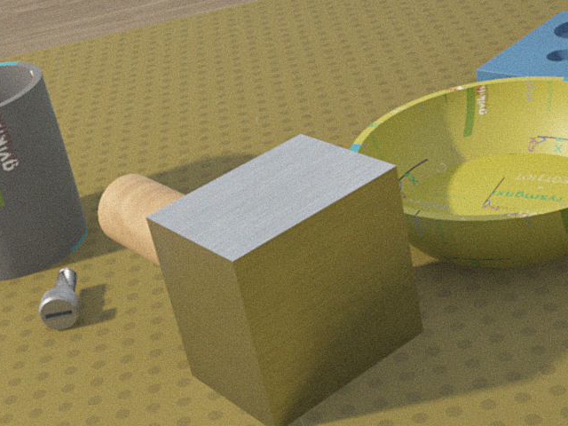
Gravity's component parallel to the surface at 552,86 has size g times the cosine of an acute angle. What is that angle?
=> 8°.
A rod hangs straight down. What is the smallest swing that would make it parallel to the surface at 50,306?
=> 1°.
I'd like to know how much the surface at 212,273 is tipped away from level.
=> 90°.
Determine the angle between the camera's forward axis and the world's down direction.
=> 62°.
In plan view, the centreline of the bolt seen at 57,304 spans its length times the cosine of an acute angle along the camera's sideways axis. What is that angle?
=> 87°.
